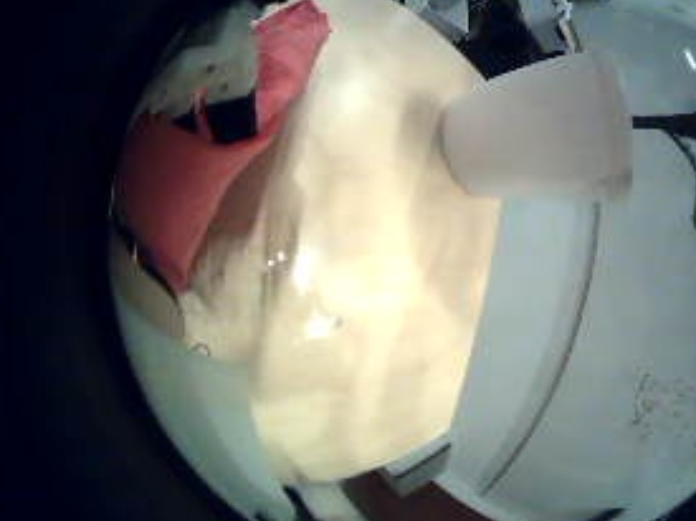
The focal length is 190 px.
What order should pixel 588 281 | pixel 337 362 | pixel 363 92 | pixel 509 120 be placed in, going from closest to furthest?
pixel 509 120, pixel 363 92, pixel 337 362, pixel 588 281

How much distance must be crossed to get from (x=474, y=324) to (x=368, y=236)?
265 mm

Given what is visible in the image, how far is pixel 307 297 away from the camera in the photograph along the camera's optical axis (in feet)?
0.637

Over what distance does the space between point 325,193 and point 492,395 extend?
1023 millimetres

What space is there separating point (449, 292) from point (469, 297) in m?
0.056

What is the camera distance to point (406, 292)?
227 mm

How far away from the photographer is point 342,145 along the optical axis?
0.171 m

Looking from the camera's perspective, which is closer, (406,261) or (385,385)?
(406,261)

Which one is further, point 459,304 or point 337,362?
point 459,304

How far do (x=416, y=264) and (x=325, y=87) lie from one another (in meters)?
0.217

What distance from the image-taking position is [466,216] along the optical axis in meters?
0.232

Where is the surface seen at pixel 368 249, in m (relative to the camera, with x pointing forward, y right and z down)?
(0.202, 0.020, -0.012)

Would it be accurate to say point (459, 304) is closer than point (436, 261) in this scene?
No

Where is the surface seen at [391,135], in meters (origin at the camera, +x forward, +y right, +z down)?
(0.179, 0.034, -0.133)

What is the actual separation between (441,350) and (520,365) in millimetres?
613

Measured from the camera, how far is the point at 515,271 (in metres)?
0.537

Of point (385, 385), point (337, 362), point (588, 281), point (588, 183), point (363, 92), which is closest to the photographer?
point (588, 183)

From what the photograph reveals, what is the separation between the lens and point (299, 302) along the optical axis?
19.3cm

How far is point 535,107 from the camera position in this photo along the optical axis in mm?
71

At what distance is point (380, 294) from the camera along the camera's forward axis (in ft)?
0.713

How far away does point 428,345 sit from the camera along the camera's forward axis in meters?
0.259

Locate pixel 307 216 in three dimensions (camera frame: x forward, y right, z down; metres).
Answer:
(0.179, -0.037, -0.038)

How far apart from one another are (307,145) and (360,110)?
0.065 meters
